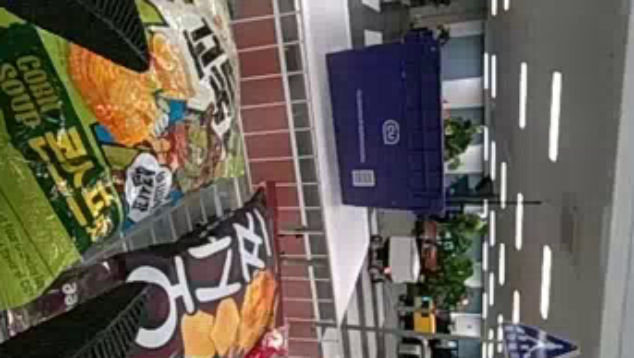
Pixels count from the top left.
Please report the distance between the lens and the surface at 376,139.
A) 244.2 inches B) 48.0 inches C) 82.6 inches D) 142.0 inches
B)

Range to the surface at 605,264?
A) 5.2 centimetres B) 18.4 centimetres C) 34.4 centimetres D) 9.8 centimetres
C)

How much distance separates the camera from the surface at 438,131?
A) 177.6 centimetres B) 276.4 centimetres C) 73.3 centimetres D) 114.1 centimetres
D)

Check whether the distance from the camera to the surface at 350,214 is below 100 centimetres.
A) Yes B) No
B)

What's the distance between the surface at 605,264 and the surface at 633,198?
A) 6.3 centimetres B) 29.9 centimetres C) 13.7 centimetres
A)

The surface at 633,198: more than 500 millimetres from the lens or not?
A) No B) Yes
A)

